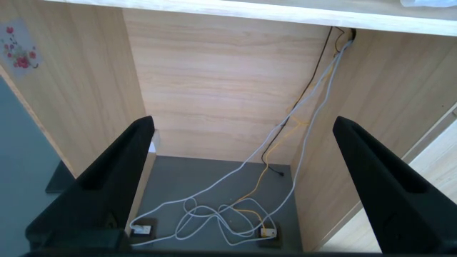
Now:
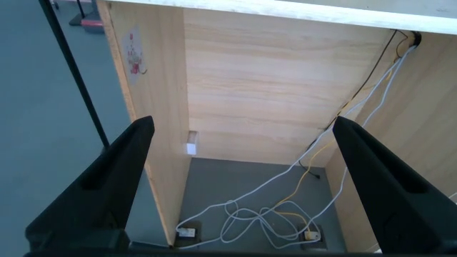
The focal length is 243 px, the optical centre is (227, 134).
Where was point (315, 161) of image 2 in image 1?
[279, 159]
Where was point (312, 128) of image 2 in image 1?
[269, 124]
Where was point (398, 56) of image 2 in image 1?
[337, 51]
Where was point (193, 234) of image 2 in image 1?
[148, 231]
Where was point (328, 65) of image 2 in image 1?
[272, 61]
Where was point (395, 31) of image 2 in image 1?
[331, 27]
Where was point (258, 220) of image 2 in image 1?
[215, 218]
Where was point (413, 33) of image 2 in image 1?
[350, 29]
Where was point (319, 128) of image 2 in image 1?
[276, 124]
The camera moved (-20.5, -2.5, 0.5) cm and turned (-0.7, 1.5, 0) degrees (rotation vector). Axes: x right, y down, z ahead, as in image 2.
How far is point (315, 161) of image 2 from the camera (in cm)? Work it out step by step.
Match in image 1: (279, 159)
Lens distortion: small
Without the rotation = (279, 159) rotated by (0.7, -1.5, 0) degrees = (272, 156)
Disparity in x = 272 - 315 = -43 px
Pixels from centre = 272 - 227 = 45 px
Depth = (focal length * move right - pixels from centre * move ahead) / disparity = (243 * (-20.5) - 45 * 0.5) / (-43) = (-4981.5 - 22.5) / (-43) = -5004 / (-43) = 116.4 cm
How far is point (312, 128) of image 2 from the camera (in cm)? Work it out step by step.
Match in image 1: (269, 124)
Lens distortion: small
Without the rotation = (269, 124) rotated by (0.7, -1.5, 0) degrees = (262, 121)
Disparity in x = 262 - 312 = -50 px
Pixels from centre = 262 - 227 = 35 px
Depth = (focal length * move right - pixels from centre * move ahead) / disparity = (243 * (-20.5) - 35 * 0.5) / (-50) = (-4981.5 - 17.5) / (-50) = -4999 / (-50) = 100.0 cm
